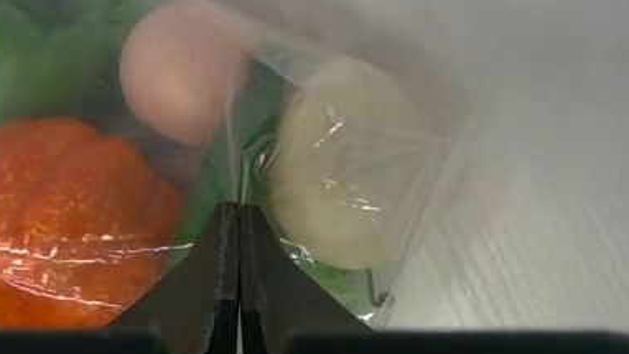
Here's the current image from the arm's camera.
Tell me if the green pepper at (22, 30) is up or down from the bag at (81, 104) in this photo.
up
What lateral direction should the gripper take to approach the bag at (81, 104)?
left
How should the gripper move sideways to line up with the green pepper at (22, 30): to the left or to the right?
left
